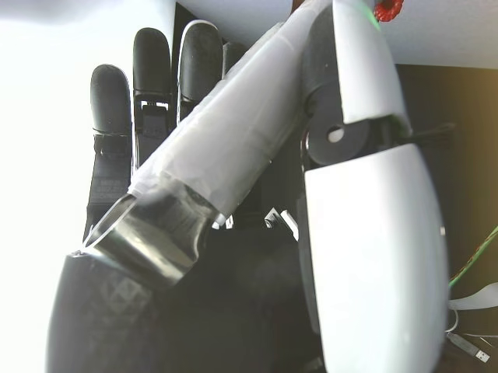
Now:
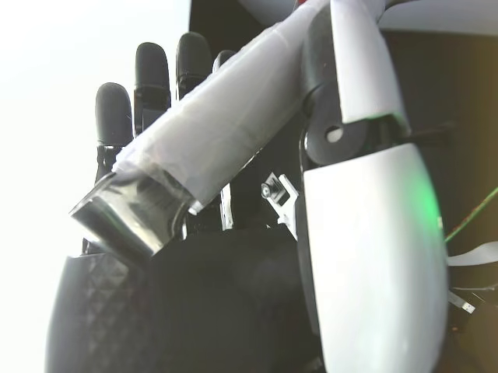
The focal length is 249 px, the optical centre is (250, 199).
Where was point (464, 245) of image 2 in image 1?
[470, 288]
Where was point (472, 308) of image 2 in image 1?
[487, 357]
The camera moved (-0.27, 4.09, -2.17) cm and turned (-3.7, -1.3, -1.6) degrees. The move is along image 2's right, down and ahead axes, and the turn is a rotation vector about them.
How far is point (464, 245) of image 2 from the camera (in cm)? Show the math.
In image 1: (470, 288)
Lens distortion: too large to triangulate
Depth by eye ≈ 36.1 cm
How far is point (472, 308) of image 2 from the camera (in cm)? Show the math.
In image 1: (487, 357)
Lens distortion: too large to triangulate
Depth by eye ≈ 32.3 cm
